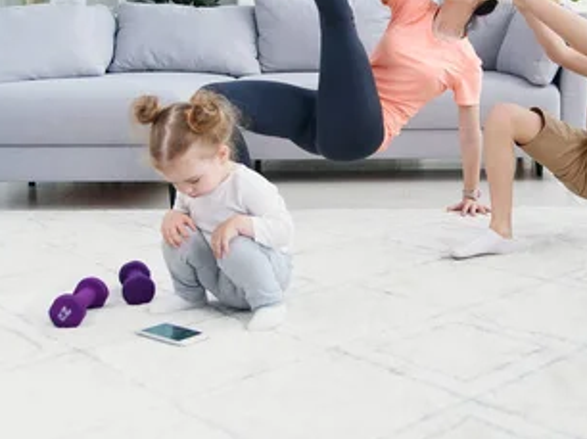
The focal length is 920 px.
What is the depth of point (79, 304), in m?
1.865
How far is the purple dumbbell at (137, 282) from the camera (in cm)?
204.7
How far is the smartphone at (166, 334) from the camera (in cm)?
180.7
